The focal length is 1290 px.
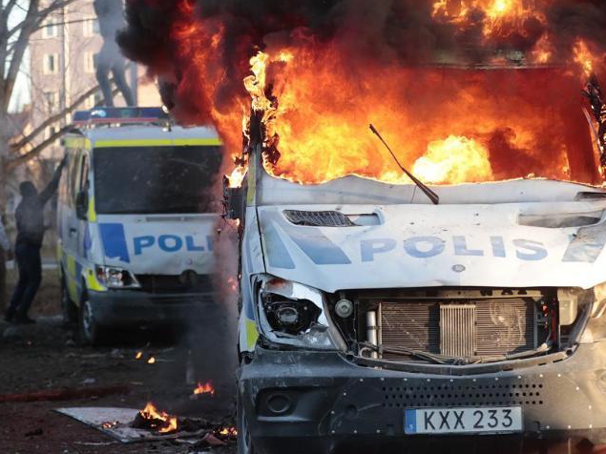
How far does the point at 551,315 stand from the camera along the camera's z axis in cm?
643

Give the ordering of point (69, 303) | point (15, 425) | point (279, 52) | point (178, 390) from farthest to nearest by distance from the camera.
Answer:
point (69, 303)
point (178, 390)
point (15, 425)
point (279, 52)

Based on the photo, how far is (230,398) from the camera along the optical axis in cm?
1098

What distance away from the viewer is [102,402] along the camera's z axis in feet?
37.9

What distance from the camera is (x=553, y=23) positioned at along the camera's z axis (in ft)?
27.0

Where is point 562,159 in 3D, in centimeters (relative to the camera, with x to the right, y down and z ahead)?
(161, -42, 797)

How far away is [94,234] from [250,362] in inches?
328

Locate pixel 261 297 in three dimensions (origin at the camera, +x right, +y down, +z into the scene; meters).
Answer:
(-0.21, 0.36, 6.61)

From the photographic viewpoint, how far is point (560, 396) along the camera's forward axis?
6.24 metres

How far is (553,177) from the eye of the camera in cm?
772

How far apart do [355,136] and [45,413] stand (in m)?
4.16

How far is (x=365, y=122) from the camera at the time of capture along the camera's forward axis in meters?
8.00

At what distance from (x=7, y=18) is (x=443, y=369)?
15.2 meters

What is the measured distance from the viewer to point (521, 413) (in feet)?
20.4

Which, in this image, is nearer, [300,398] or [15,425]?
[300,398]

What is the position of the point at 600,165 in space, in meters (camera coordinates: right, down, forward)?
(1.79, -0.37, 7.71)

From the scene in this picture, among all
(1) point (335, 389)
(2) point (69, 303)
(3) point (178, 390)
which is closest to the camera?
(1) point (335, 389)

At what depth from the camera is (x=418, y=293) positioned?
6.42 m

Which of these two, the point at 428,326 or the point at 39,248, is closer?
the point at 428,326

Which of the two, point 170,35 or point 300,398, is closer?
point 300,398

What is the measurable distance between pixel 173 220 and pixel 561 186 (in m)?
7.85

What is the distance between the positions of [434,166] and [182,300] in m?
7.05

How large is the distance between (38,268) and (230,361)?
20.6ft
